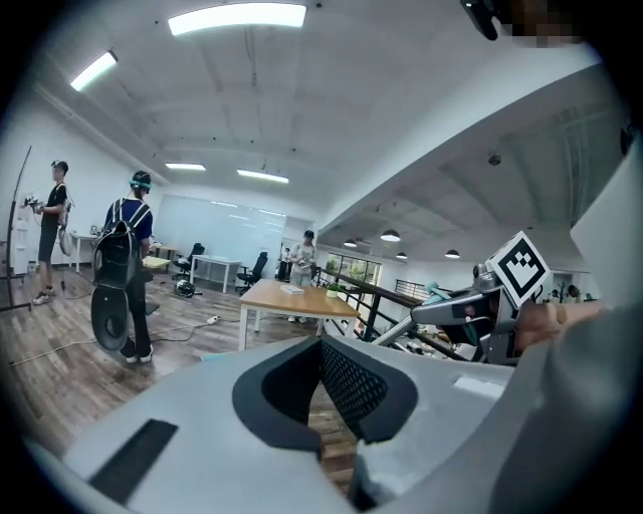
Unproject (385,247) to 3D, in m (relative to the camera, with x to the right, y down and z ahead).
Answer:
(3.271, -0.588, 7.157)

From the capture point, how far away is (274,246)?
174.58 inches

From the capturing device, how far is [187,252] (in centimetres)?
373.5

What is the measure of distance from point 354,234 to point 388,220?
2202 millimetres

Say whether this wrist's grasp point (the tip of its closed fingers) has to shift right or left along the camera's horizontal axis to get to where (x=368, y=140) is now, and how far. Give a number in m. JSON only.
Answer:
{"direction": "right", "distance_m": 0.844}

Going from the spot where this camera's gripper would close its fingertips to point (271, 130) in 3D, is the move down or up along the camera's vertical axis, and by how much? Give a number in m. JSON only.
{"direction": "up", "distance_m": 2.895}

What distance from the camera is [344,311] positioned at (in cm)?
128.2

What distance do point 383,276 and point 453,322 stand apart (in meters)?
8.639

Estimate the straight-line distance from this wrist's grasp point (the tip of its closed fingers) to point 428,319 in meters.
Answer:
0.149

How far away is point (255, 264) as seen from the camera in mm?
4266

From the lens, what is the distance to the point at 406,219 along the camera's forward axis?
4813mm

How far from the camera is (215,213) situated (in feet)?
13.169

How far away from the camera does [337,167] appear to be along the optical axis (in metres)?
3.687

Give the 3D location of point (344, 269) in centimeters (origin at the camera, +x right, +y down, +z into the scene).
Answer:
(133.8, 55.0, 805.5)

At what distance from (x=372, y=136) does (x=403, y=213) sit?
3.143 meters

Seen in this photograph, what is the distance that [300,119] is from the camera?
7.671ft

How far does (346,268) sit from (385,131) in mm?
6843

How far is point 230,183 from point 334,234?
4.826 metres

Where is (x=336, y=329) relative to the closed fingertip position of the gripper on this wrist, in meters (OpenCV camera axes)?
(0.262, 1.071, 2.178)

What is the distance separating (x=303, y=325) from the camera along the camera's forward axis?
2522 mm

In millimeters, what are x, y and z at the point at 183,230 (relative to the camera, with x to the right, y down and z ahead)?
(-4168, -893, 3727)

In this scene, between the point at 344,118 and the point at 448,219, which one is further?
the point at 448,219

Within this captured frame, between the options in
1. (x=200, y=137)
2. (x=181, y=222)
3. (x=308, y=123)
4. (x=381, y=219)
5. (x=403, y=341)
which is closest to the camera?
(x=308, y=123)

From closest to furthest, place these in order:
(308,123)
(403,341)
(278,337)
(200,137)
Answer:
1. (278,337)
2. (308,123)
3. (200,137)
4. (403,341)

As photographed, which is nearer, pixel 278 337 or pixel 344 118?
pixel 278 337

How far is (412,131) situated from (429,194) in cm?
273.1

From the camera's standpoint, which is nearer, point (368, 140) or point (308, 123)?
point (368, 140)
